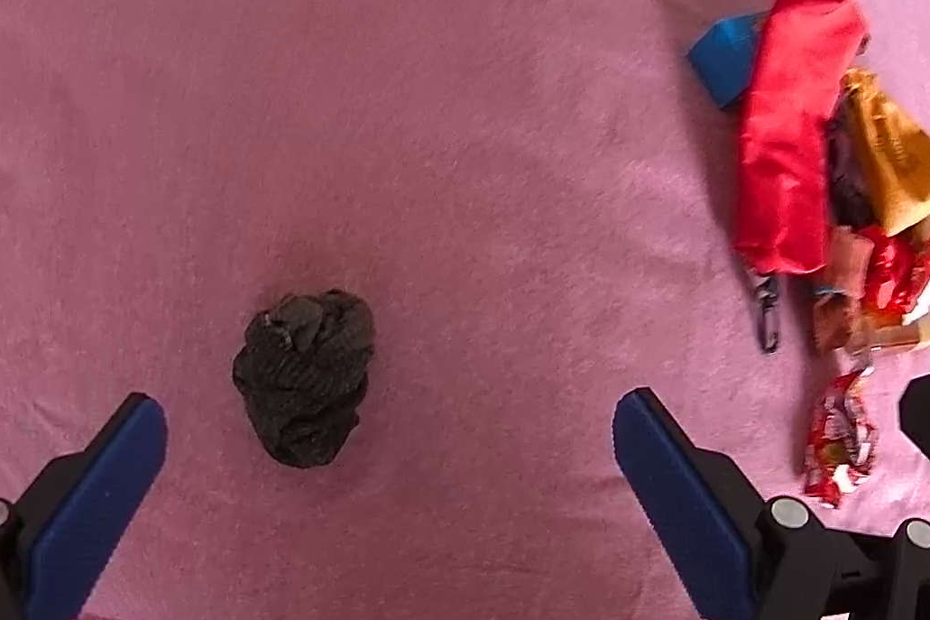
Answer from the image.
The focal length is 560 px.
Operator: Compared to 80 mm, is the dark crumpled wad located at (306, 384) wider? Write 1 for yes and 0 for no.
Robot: 0
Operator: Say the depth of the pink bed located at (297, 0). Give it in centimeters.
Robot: 30.0 cm
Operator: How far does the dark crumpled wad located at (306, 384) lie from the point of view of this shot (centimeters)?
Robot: 21.5 cm
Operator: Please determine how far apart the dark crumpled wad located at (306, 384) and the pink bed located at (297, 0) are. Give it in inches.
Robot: 8.5 in
